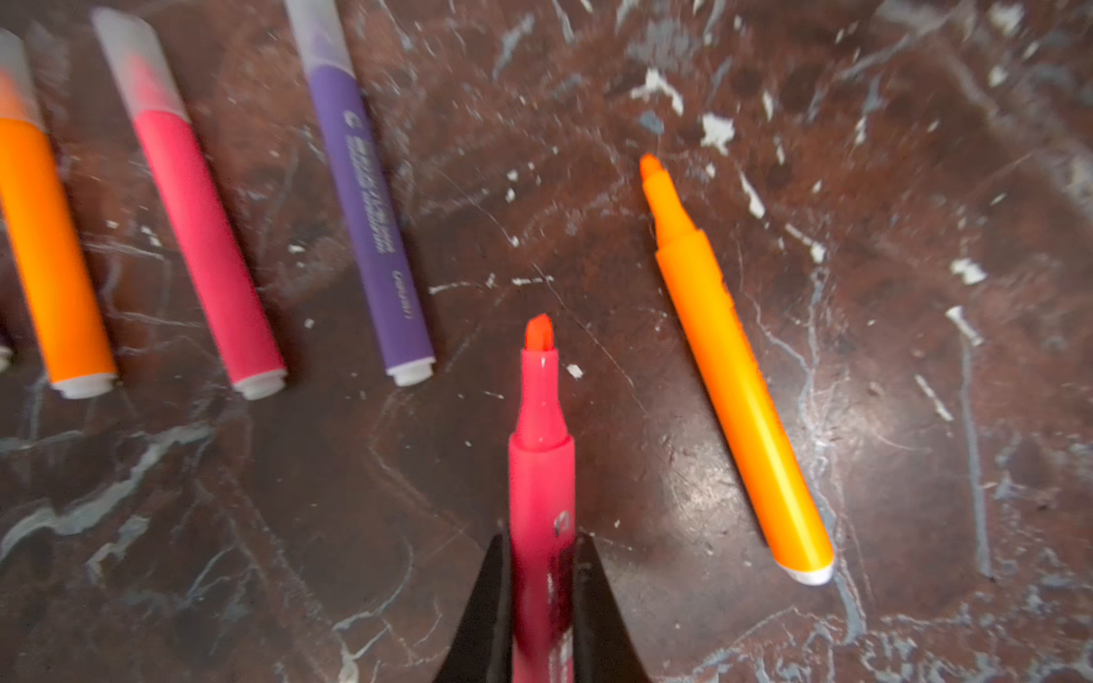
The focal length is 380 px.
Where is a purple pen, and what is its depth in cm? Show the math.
Position in the image: (339, 86)
Edges: (338, 195), (384, 182)
Size in pixels = √((384 − 338)² + (195 − 182)²) = 48 px
Actual size ≈ 1.5 cm
Distance = focal length × actual size / size in pixels = 380 × 1.5 / 48 = 11.9 cm
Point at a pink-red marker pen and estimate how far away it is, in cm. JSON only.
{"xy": [218, 274], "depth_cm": 13.1}
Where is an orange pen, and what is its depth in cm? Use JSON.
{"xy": [794, 532], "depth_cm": 10.6}
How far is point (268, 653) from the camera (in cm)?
14.4
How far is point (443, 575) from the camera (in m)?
0.134
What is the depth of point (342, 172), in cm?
12.2
